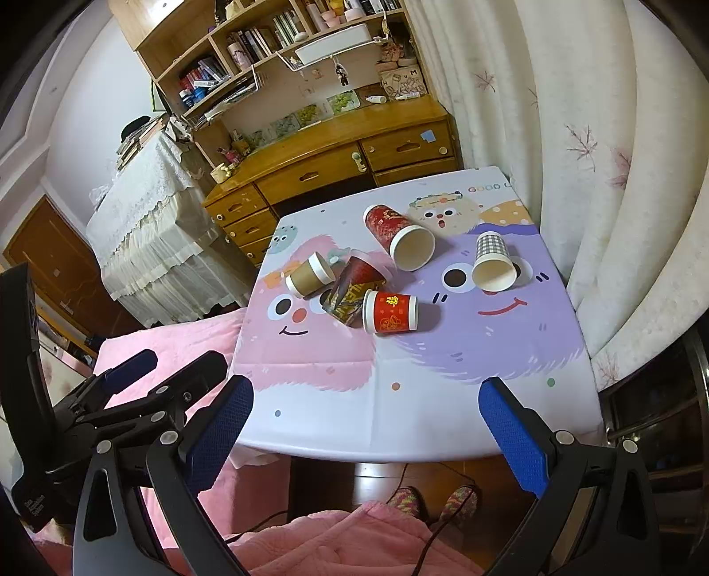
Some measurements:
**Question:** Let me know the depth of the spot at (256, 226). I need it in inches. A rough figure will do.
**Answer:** 55 in

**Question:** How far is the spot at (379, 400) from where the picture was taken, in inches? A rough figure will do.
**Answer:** 17 in

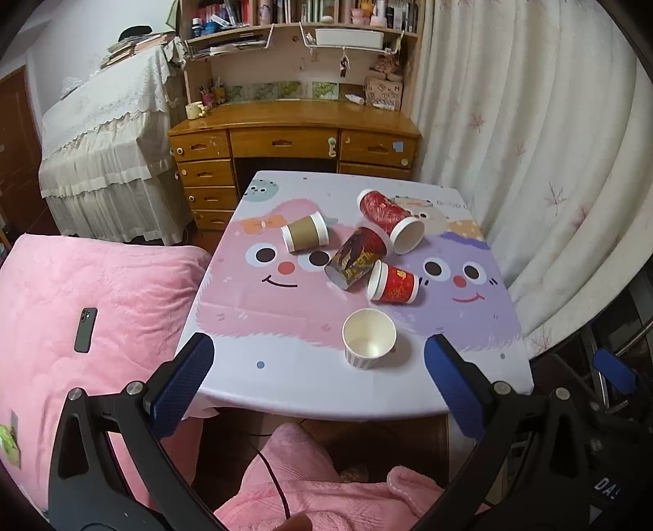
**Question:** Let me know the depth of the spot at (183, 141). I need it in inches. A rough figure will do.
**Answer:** 44 in

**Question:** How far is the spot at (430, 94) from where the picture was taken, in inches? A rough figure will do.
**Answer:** 36 in

